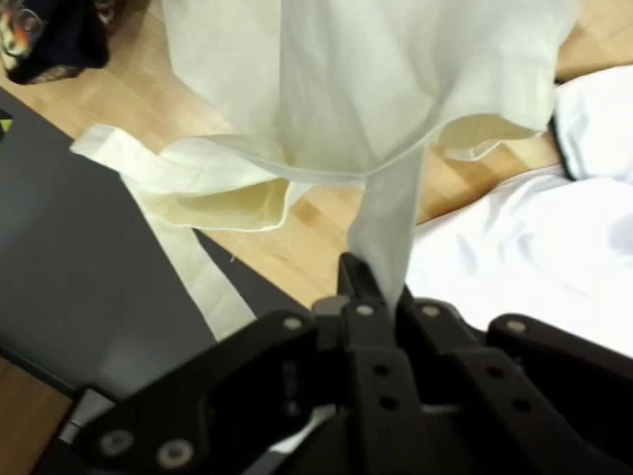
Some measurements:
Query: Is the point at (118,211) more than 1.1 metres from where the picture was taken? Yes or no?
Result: yes
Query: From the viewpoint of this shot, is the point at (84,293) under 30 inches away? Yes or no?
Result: no
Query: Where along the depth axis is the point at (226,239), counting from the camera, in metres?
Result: 0.62 metres
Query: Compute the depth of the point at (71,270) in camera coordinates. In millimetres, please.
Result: 1939 millimetres
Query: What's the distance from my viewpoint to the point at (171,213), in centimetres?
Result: 20 centimetres
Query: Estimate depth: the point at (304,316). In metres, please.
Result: 0.12 metres
